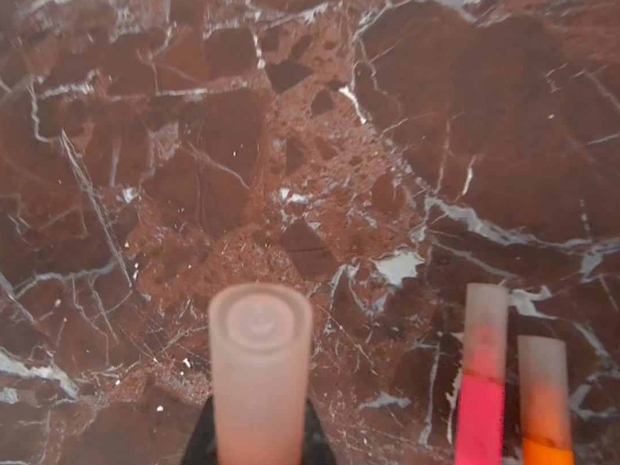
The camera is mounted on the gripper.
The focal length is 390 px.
From the camera's viewpoint, the closer of the spot at pixel [358, 33] and the spot at pixel [477, 280] is the spot at pixel [477, 280].
From the camera's viewpoint, the closer of the spot at pixel [313, 78] and the spot at pixel [576, 318] is the spot at pixel [576, 318].
From the camera's viewpoint, the closer of the spot at pixel [219, 267] and the spot at pixel [593, 288] is the spot at pixel [593, 288].
The range from the camera to the spot at pixel [157, 44] is 10.7 in.
